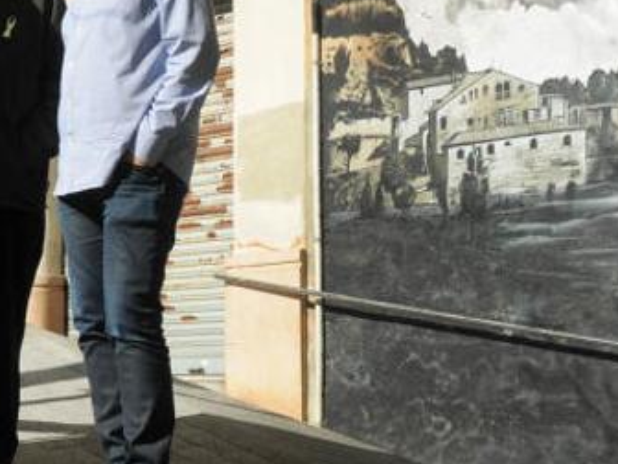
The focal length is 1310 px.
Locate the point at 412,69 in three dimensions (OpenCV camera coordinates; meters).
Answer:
(0.67, -1.05, 8.40)

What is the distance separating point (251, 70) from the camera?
31.2ft

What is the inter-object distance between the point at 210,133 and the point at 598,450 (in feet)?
13.6

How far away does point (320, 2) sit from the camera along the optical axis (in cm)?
903

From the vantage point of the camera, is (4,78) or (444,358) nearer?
(4,78)

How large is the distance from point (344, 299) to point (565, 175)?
185cm

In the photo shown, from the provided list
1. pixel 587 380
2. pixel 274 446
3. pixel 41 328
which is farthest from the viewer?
pixel 41 328

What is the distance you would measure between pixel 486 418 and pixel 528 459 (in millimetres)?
372

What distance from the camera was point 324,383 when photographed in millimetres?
8803

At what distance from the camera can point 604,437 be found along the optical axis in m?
7.23

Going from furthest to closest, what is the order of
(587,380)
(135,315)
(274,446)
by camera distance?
(587,380)
(274,446)
(135,315)

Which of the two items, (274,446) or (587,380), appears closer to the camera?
(274,446)

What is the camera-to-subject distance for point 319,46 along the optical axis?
9027 mm

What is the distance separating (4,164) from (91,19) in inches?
24.4

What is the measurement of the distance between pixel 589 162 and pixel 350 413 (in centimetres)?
242

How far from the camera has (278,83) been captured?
30.4 ft

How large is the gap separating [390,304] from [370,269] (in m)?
0.31

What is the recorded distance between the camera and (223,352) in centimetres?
976

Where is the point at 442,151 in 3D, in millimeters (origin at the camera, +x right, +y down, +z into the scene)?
(837, -503, 8195)

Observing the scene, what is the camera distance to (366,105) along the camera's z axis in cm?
865

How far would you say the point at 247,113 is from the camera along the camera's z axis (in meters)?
9.50

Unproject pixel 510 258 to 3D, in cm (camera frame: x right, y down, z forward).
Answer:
(120, 16, 778)

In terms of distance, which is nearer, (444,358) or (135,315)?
(135,315)
